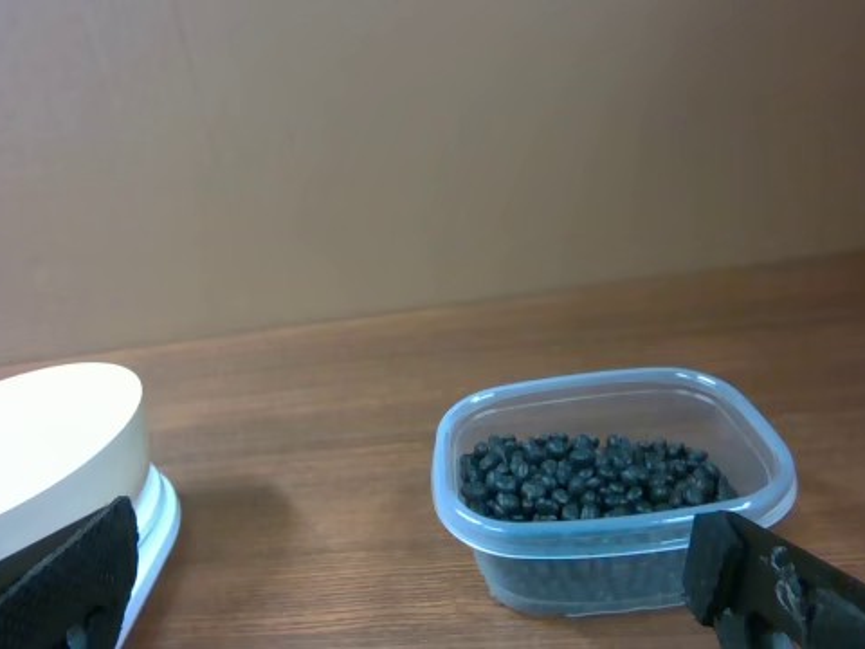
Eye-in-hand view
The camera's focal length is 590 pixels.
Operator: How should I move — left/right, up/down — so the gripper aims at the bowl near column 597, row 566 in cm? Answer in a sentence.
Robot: Relative to where the gripper currently aims, the bowl near column 597, row 566 lies 7.6cm to the right and 13.0cm down.
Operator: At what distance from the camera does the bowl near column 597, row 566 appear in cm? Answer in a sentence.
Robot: The estimated depth of the bowl near column 597, row 566 from the camera is 25.3cm.
